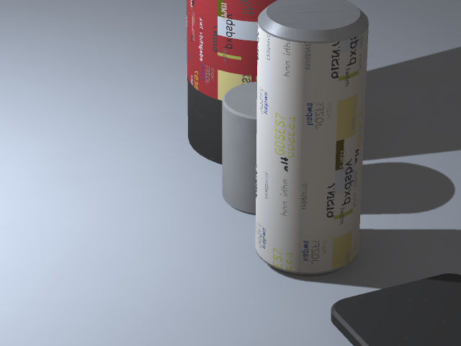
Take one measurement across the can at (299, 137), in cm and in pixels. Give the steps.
Physical span ≈ 5.2 cm
Opposite edges: (256, 136), (363, 139)
Span in pixels = sqrt((363 - 256)^2 + (139 - 136)^2) = 107 px
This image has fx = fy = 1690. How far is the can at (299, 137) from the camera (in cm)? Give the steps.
Distance = focal length * physical span / span in pixels = 1690 * 5.2 / 107 = 82.1 cm
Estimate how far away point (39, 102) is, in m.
1.030
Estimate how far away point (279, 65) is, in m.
0.797
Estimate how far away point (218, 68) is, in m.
0.931
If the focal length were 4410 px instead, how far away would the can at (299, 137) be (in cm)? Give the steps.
Distance = focal length * physical span / span in pixels = 4410 * 5.2 / 107 = 214.3 cm
